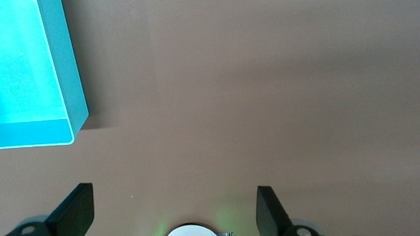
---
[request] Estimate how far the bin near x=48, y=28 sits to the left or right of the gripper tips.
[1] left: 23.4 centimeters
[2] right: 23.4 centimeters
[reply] 1
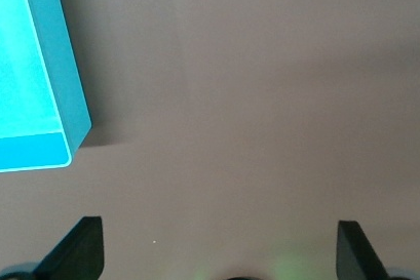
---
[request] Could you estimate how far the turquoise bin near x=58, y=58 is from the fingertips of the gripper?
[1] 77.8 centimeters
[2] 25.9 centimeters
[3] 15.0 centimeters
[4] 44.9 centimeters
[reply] 4
